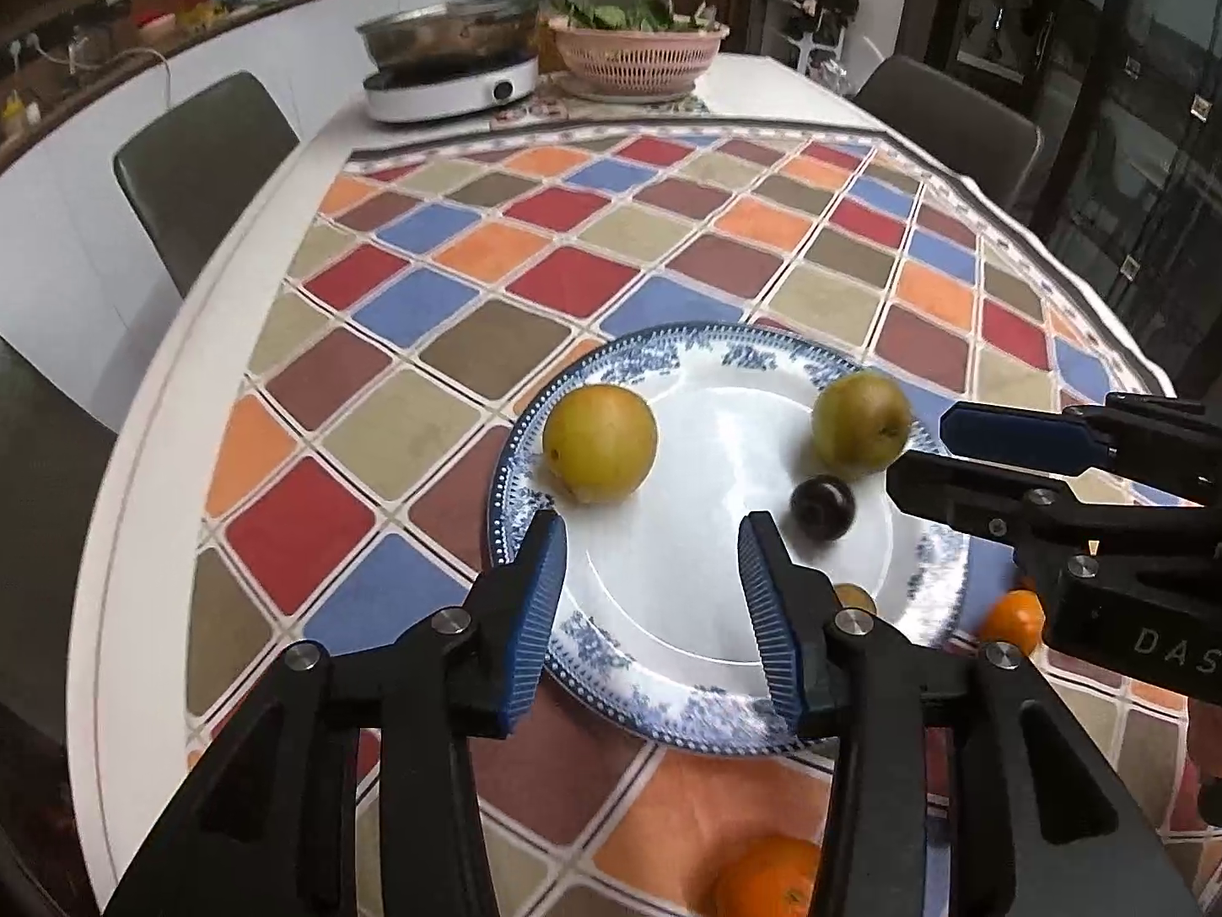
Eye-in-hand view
After mirroring the image horizontally, which of the two has the smaller x coordinate, the orange located at column 1016, row 622 or the tan fruit located at column 599, row 439?

the orange

Suppose something hits the orange located at column 1016, row 622 on the side next to the tan fruit located at column 599, row 439. Does the orange located at column 1016, row 622 move right or left in the image?

right

If the photo is trimmed a little at a time from the bottom, which of the tan fruit located at column 599, row 439 or the orange located at column 1016, row 622 gets cut off first?

the orange

